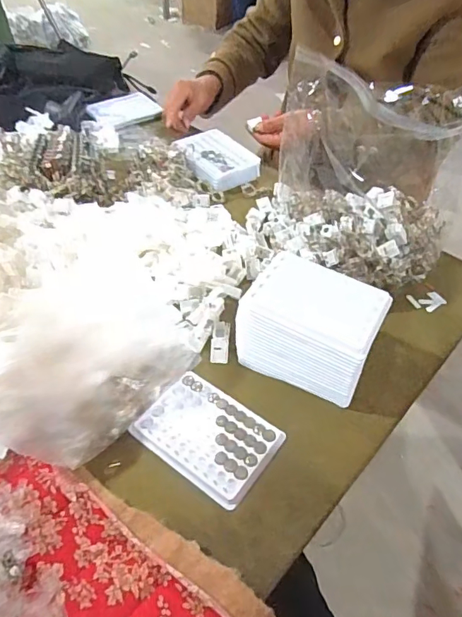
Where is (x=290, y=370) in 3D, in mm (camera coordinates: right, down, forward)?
(62, 66, 484)

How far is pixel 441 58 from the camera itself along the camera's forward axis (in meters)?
0.796

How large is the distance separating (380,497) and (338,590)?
240mm

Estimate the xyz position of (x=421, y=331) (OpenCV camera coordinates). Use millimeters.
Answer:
(237, 29, 572)

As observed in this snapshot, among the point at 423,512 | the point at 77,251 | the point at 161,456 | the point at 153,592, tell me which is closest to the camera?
the point at 153,592

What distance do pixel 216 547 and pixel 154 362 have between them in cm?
18.8

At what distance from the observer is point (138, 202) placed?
68.1 cm

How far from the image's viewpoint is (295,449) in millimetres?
455

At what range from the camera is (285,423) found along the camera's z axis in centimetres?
47.9

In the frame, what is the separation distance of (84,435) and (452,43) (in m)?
0.846

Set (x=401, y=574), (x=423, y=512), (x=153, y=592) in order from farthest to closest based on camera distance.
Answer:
(x=423, y=512) > (x=401, y=574) > (x=153, y=592)

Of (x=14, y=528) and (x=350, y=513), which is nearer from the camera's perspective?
(x=14, y=528)

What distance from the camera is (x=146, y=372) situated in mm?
474

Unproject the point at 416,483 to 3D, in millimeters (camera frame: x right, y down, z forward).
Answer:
(481, 455, 1191)

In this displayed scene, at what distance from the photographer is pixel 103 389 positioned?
0.450 m

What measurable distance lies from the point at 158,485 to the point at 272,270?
0.239 meters

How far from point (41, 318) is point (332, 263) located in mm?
331

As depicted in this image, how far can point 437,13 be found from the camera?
75.6 cm

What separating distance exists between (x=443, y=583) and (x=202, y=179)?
1.032m

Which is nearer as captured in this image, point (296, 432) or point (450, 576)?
point (296, 432)

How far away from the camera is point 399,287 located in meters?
0.622

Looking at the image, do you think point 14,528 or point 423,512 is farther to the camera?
point 423,512

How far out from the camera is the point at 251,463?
1.428 feet
